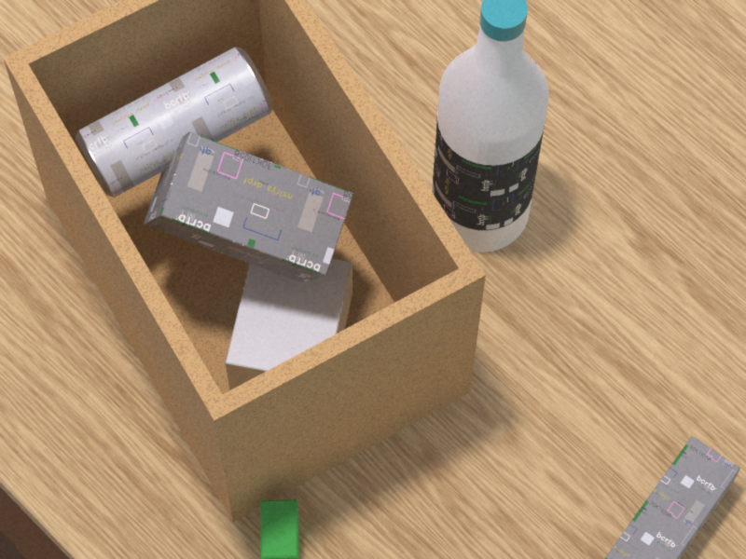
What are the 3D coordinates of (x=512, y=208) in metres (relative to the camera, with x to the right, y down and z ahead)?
(0.102, -0.052, 1.587)

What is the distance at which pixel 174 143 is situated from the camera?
1.50 metres

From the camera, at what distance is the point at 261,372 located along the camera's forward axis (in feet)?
5.07

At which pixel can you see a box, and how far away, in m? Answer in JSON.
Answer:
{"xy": [249, 209], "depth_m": 1.481}

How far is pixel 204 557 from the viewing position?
1.55m

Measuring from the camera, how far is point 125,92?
5.130 feet

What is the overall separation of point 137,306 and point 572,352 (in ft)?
1.16

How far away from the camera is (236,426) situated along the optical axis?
1.39 meters

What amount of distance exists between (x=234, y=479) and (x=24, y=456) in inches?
7.43

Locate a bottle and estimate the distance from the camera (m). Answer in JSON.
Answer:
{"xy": [490, 130], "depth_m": 1.470}

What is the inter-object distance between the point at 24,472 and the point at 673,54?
60.4 cm

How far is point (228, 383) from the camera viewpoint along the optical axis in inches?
62.18

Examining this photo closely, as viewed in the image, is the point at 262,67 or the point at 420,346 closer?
the point at 420,346

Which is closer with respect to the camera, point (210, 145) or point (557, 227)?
point (210, 145)

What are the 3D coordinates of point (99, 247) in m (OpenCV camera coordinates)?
(-0.188, -0.022, 1.486)

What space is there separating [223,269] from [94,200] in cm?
23.3

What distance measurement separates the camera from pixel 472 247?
5.382 feet

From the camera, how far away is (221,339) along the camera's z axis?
1.61 meters

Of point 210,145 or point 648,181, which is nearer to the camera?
point 210,145
